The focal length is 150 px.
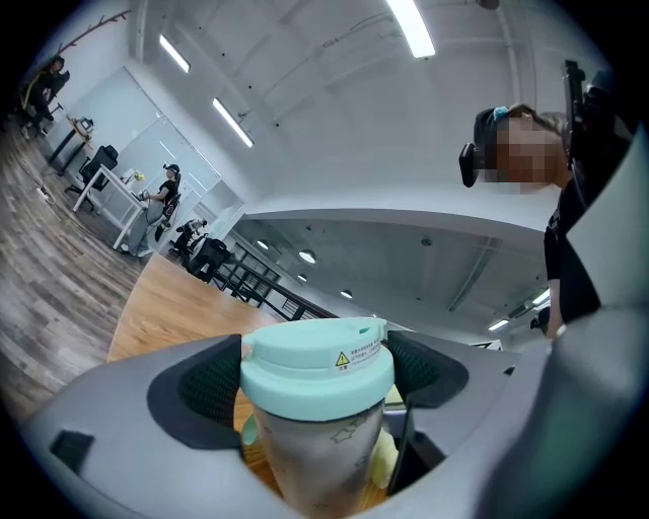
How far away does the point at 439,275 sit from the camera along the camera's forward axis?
353.4cm

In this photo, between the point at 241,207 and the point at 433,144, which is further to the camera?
the point at 241,207

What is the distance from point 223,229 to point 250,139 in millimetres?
2205

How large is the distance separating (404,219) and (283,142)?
10.491ft

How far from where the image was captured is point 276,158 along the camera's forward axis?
11.248 ft

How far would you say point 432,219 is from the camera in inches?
49.51

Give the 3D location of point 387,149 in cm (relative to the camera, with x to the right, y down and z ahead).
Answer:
(107.8, -181.7, 209.3)

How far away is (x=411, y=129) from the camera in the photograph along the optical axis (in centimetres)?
166.0

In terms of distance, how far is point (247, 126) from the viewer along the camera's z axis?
276.6 cm

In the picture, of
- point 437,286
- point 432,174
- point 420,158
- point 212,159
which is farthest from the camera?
point 437,286

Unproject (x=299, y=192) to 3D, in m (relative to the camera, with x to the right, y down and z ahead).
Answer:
(-0.438, -1.295, 2.780)

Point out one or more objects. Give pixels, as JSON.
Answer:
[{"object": "mint-green lid", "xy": [316, 368]}]

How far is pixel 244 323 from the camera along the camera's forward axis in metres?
0.56

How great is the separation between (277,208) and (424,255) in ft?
11.54

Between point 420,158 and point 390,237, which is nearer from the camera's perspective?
point 420,158

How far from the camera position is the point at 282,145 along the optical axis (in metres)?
3.01

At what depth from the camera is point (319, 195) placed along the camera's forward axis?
91.68 inches

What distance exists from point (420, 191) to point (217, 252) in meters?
2.98
